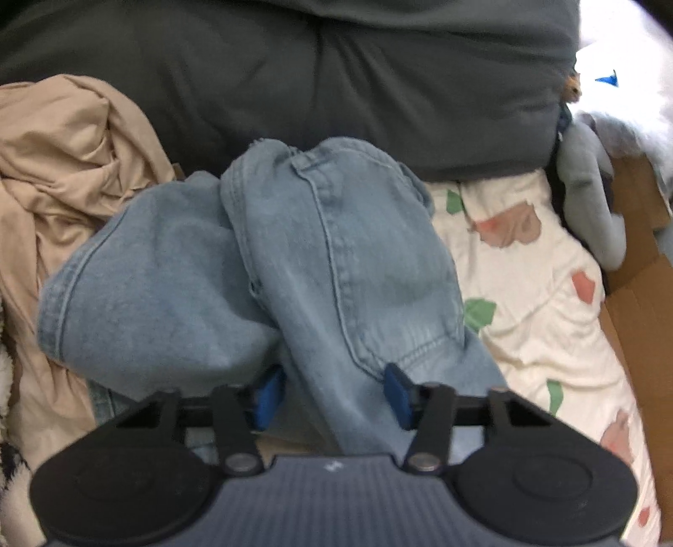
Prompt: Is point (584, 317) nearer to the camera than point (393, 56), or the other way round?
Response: Point (393, 56)

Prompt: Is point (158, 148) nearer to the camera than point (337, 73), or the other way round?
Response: Point (158, 148)

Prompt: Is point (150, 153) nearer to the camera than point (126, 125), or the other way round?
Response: Point (126, 125)

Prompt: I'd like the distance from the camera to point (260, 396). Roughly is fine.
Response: 0.10 m

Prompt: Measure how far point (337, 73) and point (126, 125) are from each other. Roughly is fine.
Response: 0.20 m

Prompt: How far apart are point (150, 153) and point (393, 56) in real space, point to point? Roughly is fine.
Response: 0.25 m

